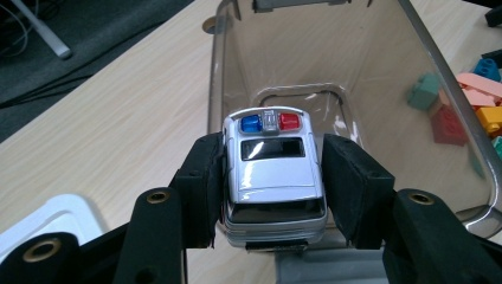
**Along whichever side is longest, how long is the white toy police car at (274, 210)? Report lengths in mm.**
That's around 53 millimetres.

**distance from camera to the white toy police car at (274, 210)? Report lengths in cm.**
Looks like 8.8 centimetres.

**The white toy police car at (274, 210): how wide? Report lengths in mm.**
33 millimetres wide.

